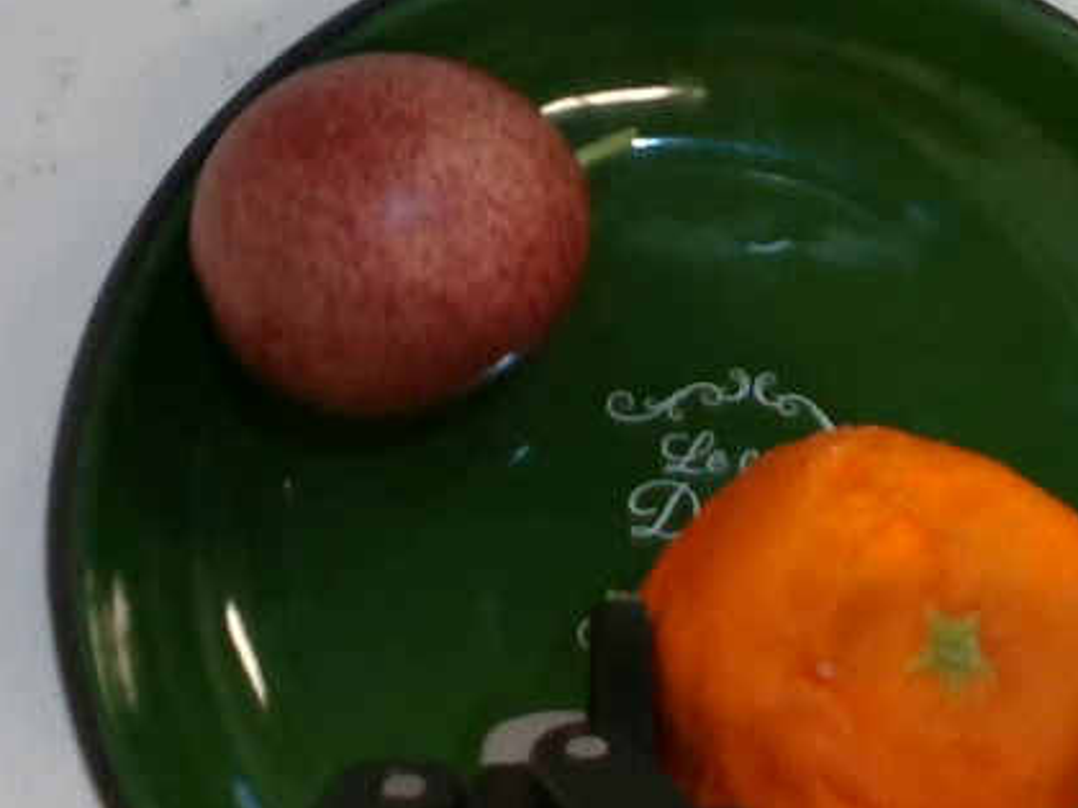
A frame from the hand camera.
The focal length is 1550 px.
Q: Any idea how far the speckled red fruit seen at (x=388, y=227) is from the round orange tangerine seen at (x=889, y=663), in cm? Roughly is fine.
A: From the speckled red fruit seen at (x=388, y=227) to the round orange tangerine seen at (x=889, y=663) it is 12 centimeters.
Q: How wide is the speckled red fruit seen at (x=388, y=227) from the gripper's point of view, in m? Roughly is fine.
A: To fit around the speckled red fruit seen at (x=388, y=227), the fingers should spread 0.07 meters.
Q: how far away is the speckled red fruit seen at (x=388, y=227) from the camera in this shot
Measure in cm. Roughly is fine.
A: From where the picture was taken, the speckled red fruit seen at (x=388, y=227) is about 24 centimeters away.
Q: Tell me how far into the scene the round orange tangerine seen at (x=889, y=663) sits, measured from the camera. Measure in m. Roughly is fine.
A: The distance between the lens and the round orange tangerine seen at (x=889, y=663) is 0.16 meters.
